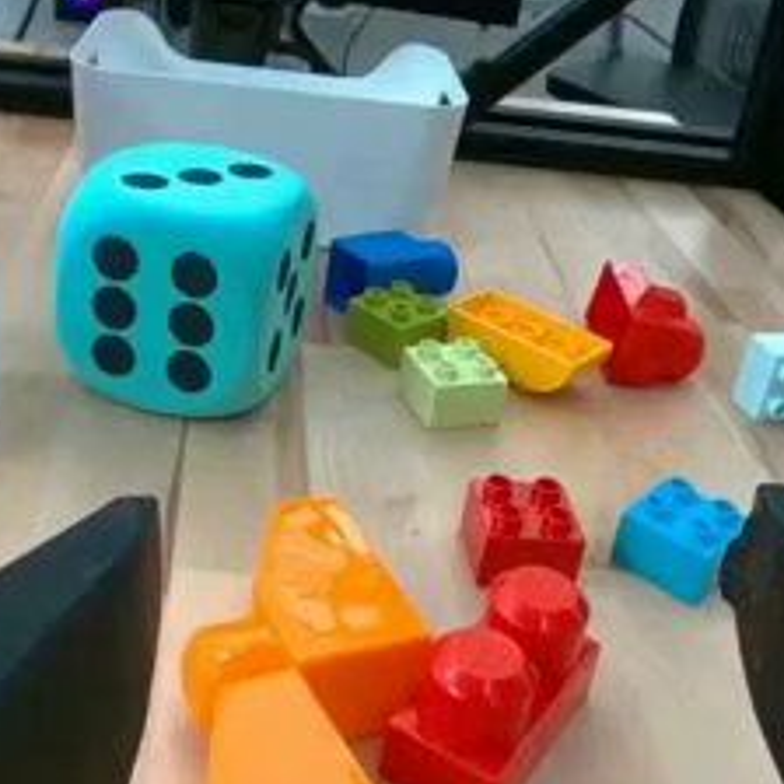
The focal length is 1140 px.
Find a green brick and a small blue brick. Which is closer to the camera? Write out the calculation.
Green brick: pixel (449, 376), depth ~ 43.1 cm
Small blue brick: pixel (680, 523), depth ~ 36.5 cm
Depths: 36.5 < 43.1
Answer: small blue brick
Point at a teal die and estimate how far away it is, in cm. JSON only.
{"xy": [183, 239], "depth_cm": 38.5}
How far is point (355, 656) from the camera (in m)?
0.276
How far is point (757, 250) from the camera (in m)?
0.676
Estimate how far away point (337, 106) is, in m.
0.535
